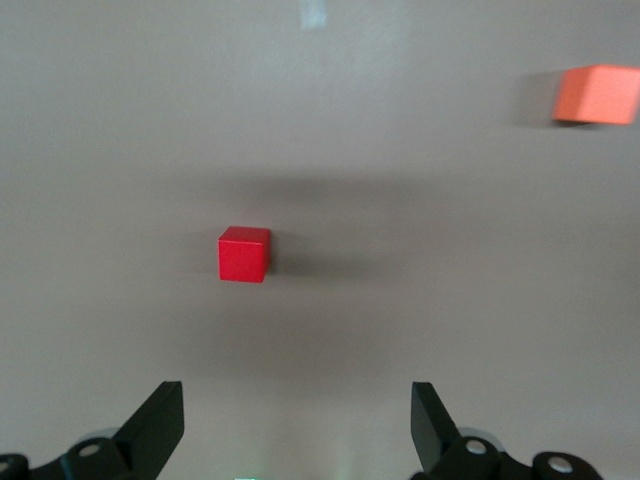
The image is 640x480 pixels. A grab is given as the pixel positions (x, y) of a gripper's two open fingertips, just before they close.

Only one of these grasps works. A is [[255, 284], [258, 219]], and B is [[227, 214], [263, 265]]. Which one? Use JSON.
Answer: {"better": "A", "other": "finger_hits_object"}

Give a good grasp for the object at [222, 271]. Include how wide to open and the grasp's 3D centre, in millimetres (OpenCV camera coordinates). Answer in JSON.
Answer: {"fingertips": [[216, 249], [276, 254]], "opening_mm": 70, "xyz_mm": [-88, 8, 446]}

